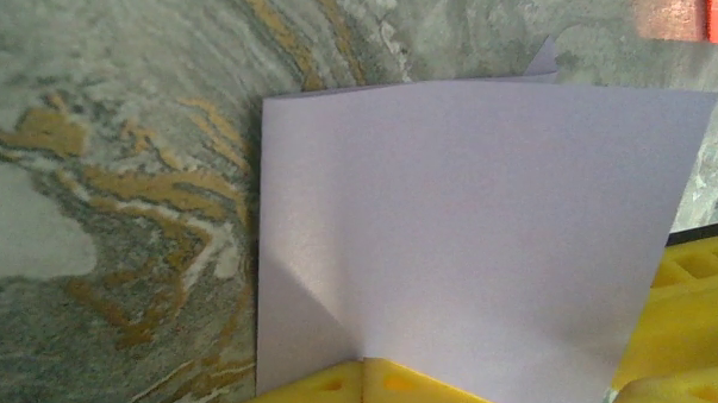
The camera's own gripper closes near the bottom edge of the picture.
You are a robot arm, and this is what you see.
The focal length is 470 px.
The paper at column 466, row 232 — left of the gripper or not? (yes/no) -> No.
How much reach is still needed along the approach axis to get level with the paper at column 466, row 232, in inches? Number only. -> 0.4
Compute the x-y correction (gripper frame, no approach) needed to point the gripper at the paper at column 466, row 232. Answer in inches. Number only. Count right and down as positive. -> (0.8, -1.2)
